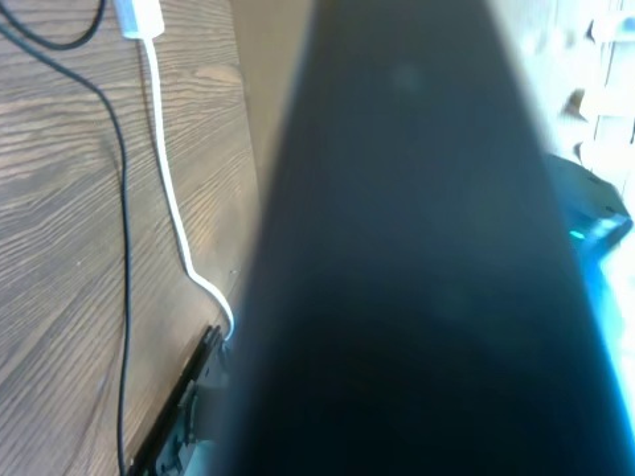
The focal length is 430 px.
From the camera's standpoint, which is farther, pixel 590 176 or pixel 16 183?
pixel 16 183

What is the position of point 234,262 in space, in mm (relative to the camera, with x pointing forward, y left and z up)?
(815, 152, -46)

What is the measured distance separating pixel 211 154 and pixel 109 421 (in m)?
0.43

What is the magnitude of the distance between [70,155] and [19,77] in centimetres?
7.2

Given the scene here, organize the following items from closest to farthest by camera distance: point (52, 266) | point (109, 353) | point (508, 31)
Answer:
point (52, 266) < point (109, 353) < point (508, 31)

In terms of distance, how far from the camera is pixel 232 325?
778mm

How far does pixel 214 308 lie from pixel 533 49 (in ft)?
2.60

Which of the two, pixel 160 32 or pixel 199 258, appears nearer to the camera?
pixel 160 32

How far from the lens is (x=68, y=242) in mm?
387

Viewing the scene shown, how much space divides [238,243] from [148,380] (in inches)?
14.44

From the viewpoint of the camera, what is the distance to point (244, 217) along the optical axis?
881mm

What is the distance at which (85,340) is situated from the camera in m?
0.40

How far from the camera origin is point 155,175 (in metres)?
0.54

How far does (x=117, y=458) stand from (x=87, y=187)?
26.9 cm

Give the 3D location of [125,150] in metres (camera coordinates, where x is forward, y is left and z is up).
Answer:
(0.473, 0.205, 0.094)

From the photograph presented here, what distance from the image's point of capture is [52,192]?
37.1cm

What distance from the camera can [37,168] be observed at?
356mm

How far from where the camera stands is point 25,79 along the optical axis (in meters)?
0.35

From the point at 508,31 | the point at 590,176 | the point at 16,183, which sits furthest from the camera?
the point at 508,31

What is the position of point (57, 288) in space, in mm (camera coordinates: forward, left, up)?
(373, 216, -43)

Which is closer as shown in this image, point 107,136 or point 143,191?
point 107,136

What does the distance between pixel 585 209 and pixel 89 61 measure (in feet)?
1.45

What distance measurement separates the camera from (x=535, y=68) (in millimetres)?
852
